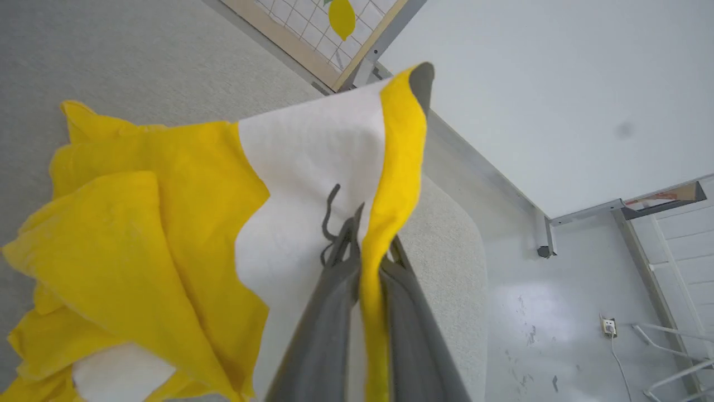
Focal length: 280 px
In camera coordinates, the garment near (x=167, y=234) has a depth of 0.132 m.
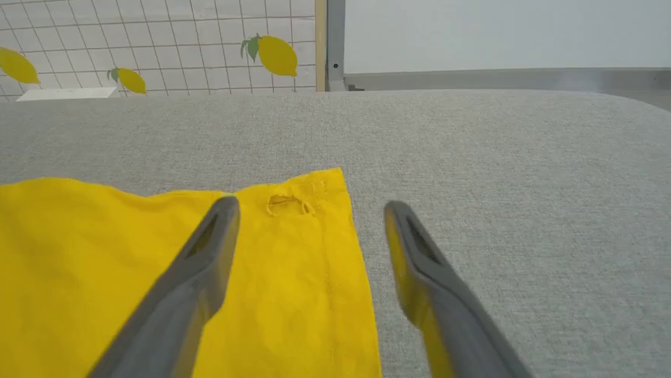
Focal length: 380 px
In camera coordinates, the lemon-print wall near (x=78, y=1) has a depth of 0.687 m.
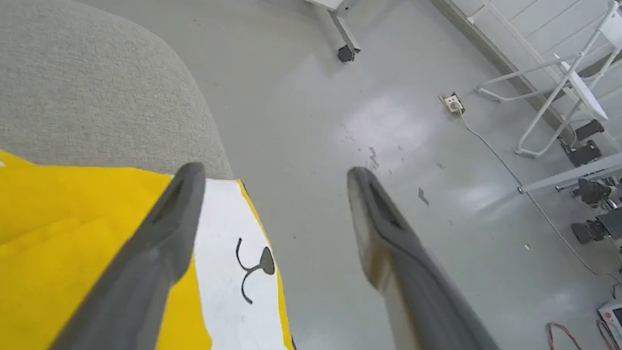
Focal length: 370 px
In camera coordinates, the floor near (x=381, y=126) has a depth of 1.311 m.
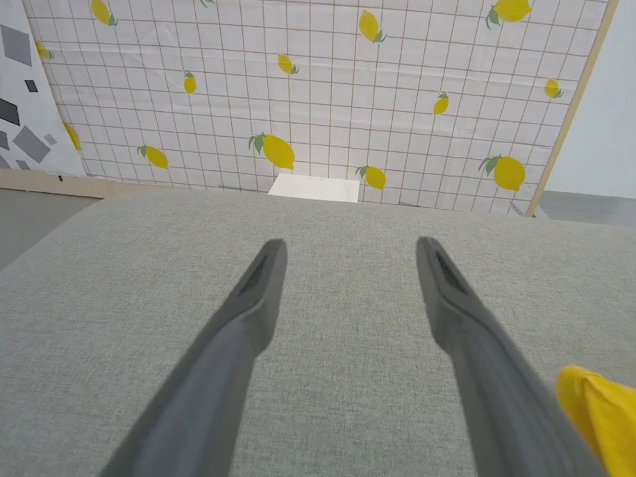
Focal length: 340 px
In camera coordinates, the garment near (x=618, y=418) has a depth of 0.157 m.
